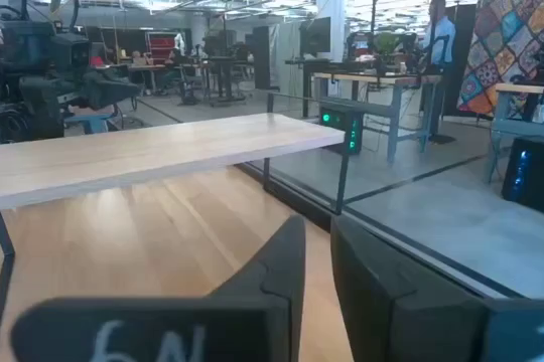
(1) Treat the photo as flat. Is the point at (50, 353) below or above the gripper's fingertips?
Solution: Below
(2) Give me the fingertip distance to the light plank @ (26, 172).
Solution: About 317 millimeters
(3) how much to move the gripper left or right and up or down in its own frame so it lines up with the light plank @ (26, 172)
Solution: Left by 254 millimeters, down by 43 millimeters
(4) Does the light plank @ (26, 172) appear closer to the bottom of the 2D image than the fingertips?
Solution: No
